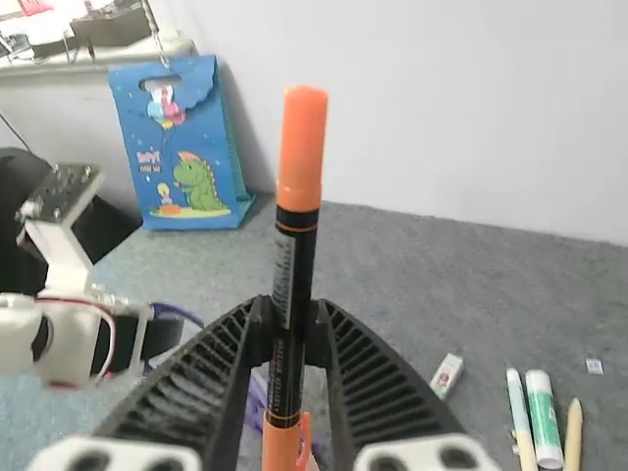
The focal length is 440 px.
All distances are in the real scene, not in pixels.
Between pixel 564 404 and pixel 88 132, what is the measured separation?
921mm

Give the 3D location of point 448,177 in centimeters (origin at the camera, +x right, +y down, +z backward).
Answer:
(19.0, -7.4, -60.3)

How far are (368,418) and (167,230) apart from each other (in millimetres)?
783

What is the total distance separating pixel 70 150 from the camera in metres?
0.979

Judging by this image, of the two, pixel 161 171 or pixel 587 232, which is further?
pixel 161 171

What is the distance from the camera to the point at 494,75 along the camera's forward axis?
50.7 cm

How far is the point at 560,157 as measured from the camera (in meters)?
0.527

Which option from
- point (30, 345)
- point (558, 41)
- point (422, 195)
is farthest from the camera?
point (422, 195)

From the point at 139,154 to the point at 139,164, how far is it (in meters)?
0.019

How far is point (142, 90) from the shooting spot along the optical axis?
709mm

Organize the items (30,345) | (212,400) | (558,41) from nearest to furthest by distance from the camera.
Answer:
(212,400), (30,345), (558,41)

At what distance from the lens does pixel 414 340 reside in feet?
1.564

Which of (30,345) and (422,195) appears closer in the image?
(30,345)

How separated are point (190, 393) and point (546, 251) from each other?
52.2 centimetres

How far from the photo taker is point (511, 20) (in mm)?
469

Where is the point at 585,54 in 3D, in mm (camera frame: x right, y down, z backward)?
(285, -183, -460)

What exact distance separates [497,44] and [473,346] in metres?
0.325

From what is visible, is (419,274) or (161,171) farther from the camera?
(161,171)

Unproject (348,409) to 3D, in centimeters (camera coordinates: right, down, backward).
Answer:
(0.8, 3.5, -8.8)

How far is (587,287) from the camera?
1.523 feet

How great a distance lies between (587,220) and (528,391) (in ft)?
0.864

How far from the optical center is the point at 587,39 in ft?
1.483

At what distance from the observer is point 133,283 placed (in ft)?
2.370
